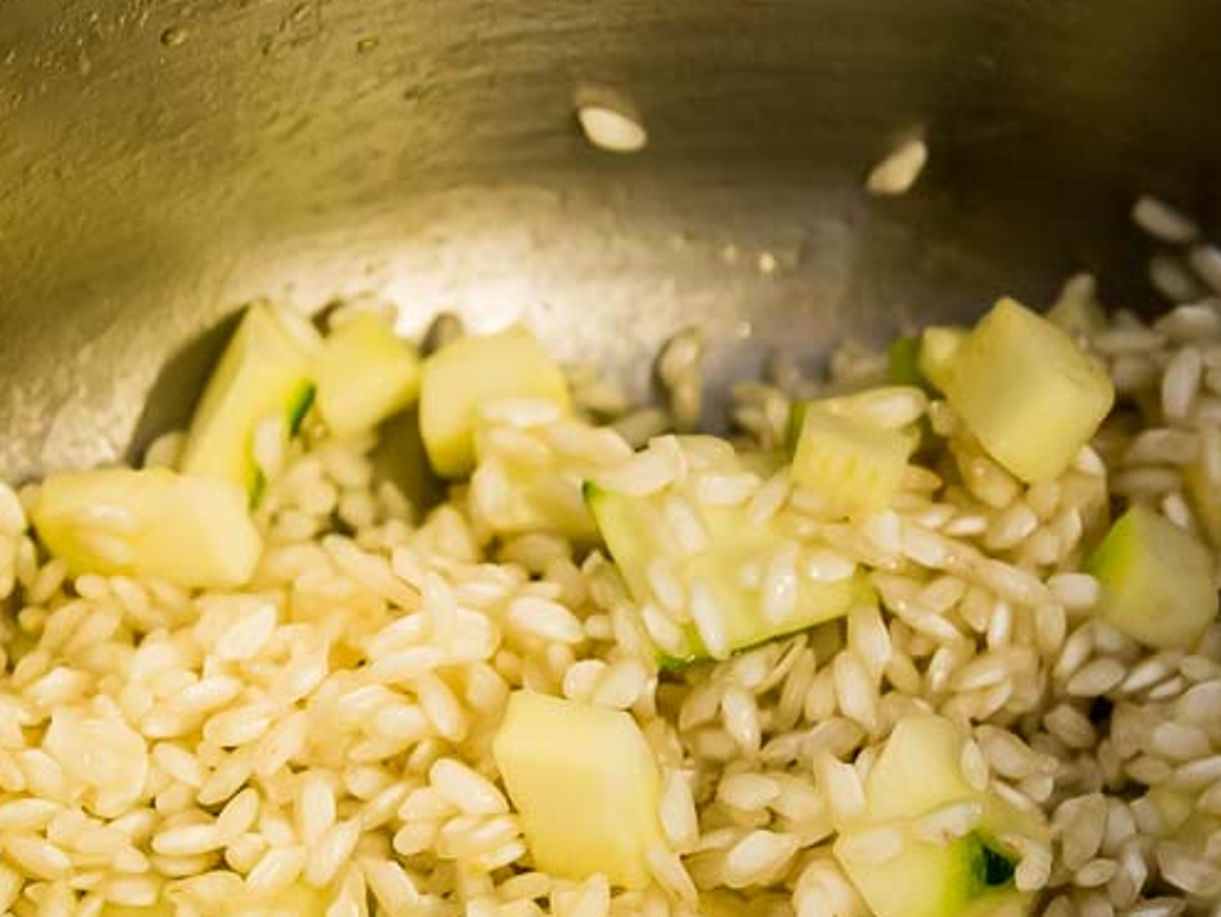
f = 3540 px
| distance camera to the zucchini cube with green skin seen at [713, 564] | 12.1 inches. |
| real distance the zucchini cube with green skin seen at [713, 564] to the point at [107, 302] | 2.5 inches. |
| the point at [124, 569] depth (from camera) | 12.4 inches. |
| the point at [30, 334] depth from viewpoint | 12.8 inches. |
